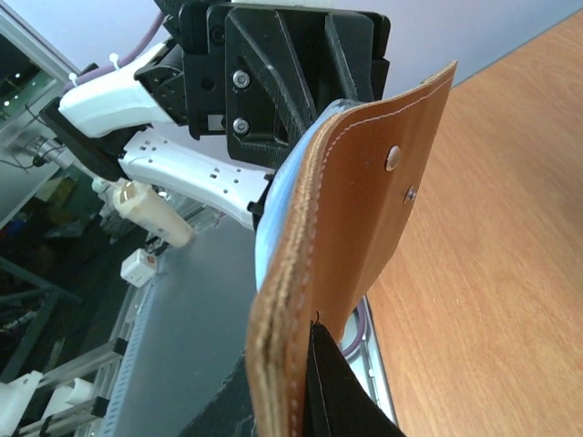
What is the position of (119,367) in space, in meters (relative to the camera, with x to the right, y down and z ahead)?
(-0.323, 0.289, 0.677)

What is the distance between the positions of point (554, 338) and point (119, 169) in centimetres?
48.7

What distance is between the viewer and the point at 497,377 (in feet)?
1.01

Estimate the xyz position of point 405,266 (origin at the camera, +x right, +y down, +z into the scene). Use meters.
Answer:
(0.143, 0.062, 0.439)

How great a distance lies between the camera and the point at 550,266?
0.34m

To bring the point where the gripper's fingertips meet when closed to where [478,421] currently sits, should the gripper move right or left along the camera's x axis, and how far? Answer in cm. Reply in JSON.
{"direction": "right", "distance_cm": 15.9}

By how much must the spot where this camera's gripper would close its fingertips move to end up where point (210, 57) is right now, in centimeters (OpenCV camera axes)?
(-3.6, -10.5, 6.4)

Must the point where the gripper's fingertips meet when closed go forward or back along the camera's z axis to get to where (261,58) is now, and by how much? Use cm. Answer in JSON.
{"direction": "forward", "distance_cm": 3.4}

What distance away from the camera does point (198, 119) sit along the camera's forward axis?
7.15 inches

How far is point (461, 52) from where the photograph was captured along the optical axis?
63.5 centimetres

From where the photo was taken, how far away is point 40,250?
379.9 centimetres

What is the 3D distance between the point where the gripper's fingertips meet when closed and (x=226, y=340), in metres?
0.49

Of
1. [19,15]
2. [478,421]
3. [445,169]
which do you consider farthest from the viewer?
[19,15]

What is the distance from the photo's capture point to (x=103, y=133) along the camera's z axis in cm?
40.0

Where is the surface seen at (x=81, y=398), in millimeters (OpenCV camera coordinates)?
(-400, 352, 684)

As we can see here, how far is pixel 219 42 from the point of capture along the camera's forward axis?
0.15m

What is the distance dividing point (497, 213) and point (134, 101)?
0.40 m

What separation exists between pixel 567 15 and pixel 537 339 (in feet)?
1.92

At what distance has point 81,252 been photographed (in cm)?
393.1

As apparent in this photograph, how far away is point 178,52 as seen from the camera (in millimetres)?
285

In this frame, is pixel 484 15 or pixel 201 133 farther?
pixel 484 15

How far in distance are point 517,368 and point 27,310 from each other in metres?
3.99

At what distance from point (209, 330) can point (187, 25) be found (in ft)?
1.70

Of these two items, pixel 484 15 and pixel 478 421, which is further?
pixel 484 15

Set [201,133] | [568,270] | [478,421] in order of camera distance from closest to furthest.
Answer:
[201,133] → [478,421] → [568,270]

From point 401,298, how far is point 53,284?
3781 mm

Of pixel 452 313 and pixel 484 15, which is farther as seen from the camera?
pixel 484 15
